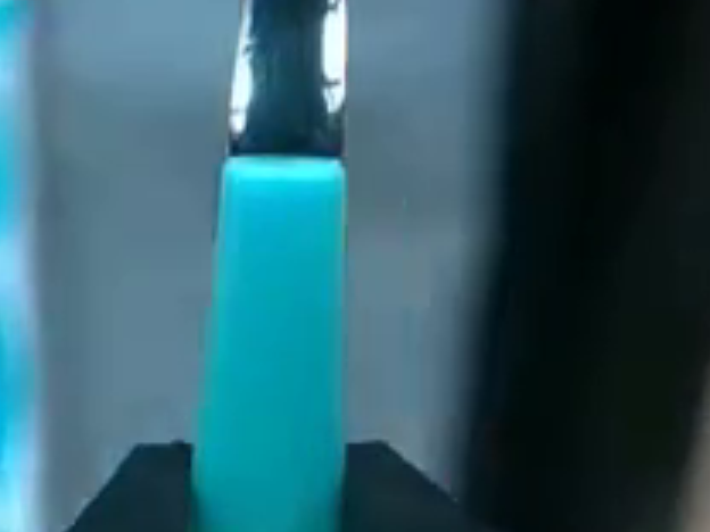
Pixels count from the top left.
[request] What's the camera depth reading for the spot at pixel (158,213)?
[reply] roughly 14.9 centimetres
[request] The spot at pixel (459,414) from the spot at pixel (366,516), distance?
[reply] roughly 6.0 centimetres
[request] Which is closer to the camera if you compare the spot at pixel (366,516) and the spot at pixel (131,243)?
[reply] the spot at pixel (366,516)
